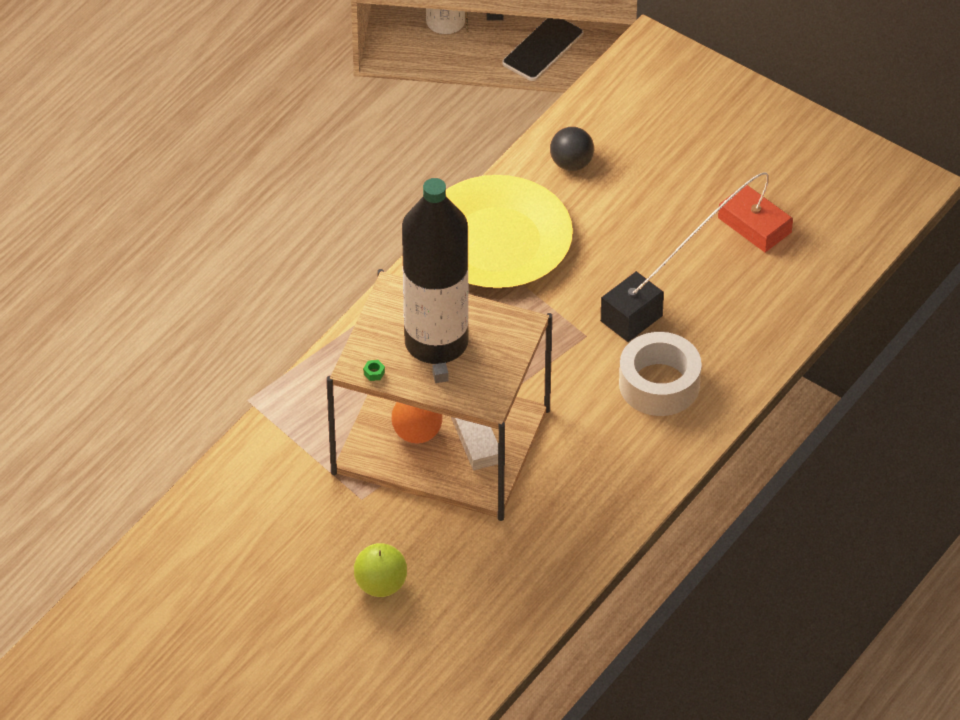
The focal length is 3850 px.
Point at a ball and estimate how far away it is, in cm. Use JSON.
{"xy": [572, 148], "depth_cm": 570.3}
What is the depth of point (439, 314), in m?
5.163
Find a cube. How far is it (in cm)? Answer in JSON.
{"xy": [440, 373], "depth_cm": 520.8}
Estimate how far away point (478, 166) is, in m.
6.620
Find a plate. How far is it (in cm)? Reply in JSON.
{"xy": [511, 229], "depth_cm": 567.3}
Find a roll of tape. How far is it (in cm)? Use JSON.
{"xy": [657, 393], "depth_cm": 541.7}
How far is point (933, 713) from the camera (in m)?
5.894
